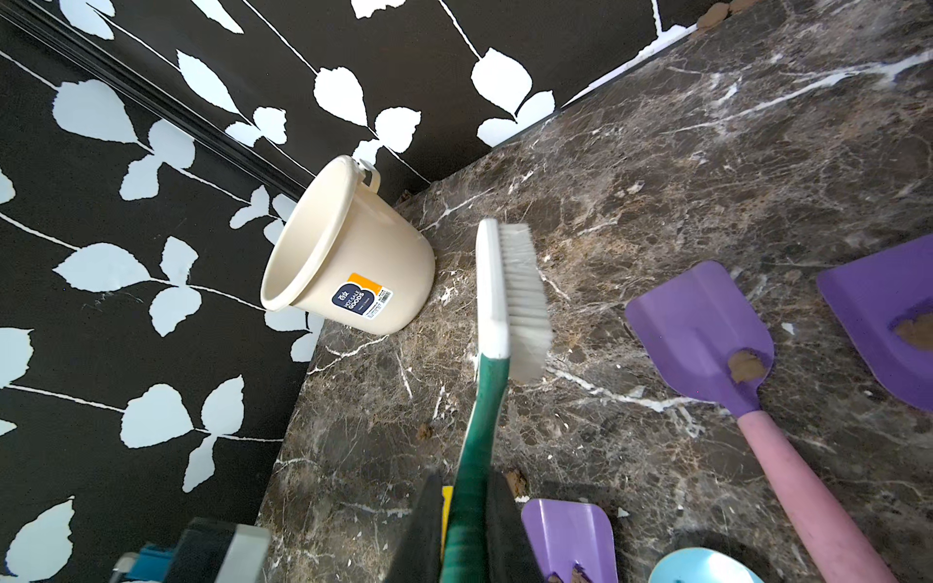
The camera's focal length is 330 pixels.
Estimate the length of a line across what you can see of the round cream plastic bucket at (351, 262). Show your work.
Actual size ≈ 24.8 cm
Edges: (286, 224), (433, 277)
Apparent size = √((433 - 286)² + (277 - 224)²) = 156 px
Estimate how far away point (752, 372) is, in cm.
20.6
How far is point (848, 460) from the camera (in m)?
0.179
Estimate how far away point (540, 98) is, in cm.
49.5
